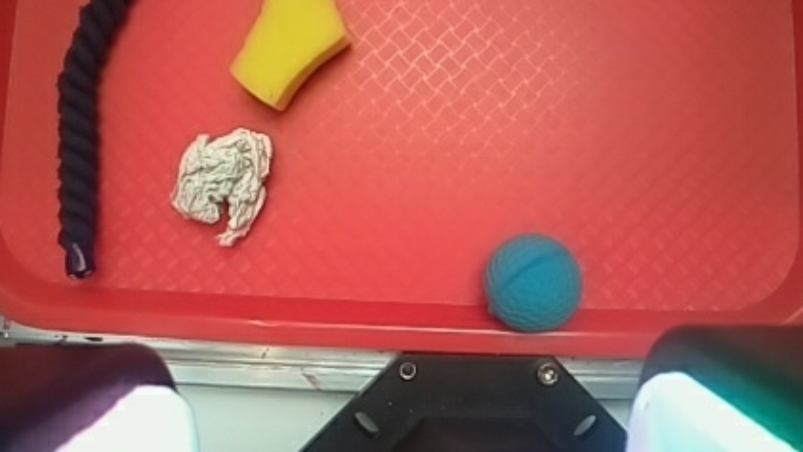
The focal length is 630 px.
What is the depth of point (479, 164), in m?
0.316
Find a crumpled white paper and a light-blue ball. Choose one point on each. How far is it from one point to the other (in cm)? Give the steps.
Crumpled white paper: at (226, 182), depth ~ 30.2 cm
Light-blue ball: at (535, 281), depth ~ 29.0 cm
Offset across the image ~ 15.2 cm
Depth offset = 30.2 - 29.0 = 1.2 cm
Straight-line distance = sqrt(offset across the image**2 + depth offset**2) = sqrt(15.2**2 + 1.2**2) = 15.2 cm
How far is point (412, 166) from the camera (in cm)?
31.6
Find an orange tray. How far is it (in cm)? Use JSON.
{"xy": [605, 75], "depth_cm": 31.8}
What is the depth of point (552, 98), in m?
0.318
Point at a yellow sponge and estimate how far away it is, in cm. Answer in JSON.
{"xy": [285, 35], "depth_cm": 29.9}
